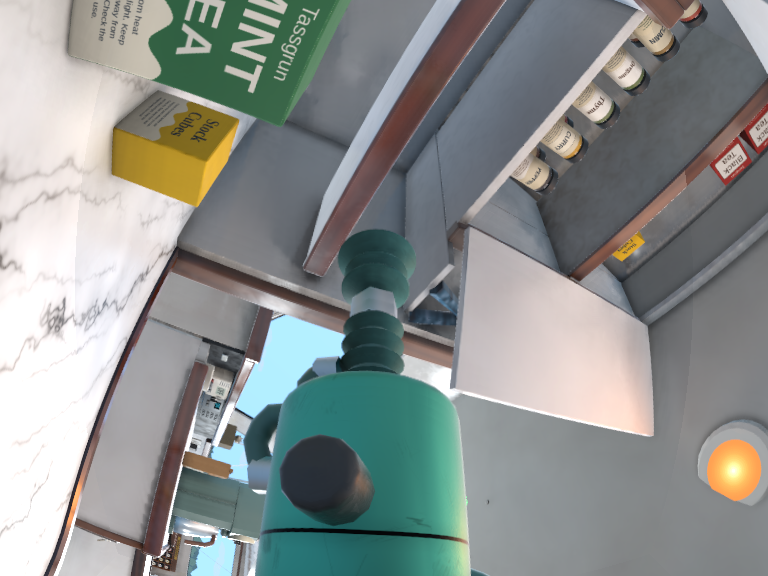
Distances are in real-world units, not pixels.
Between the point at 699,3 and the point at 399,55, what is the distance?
540mm

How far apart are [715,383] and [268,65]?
81.2 centimetres

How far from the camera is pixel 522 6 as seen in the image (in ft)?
1.870

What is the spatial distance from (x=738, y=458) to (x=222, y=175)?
3.303 ft

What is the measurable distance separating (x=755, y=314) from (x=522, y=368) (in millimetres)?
496

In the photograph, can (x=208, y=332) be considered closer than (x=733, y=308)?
No

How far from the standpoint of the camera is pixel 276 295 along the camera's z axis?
553 millimetres

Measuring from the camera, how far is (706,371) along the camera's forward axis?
21.89 inches

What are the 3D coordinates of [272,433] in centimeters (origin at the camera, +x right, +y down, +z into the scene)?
(-2.7, 3.5, 8.7)

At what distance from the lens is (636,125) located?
573 mm

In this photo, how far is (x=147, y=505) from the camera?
76.7 cm

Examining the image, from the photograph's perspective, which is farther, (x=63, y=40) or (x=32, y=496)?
(x=32, y=496)

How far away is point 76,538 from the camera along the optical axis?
47.13 inches

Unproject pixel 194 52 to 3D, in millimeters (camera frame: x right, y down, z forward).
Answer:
(-72, -89, 118)

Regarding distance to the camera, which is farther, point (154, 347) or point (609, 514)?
point (154, 347)

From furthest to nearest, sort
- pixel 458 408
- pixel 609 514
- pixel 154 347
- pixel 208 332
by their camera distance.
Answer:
pixel 458 408
pixel 208 332
pixel 154 347
pixel 609 514

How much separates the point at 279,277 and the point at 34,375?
0.384m

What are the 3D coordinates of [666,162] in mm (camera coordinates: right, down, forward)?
(452, -201, 494)

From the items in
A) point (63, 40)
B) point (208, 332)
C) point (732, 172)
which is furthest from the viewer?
point (208, 332)

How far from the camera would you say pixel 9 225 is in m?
0.119

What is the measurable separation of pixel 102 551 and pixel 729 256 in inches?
98.27

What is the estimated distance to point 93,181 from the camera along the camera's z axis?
193 mm

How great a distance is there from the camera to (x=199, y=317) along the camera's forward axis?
1.147 meters
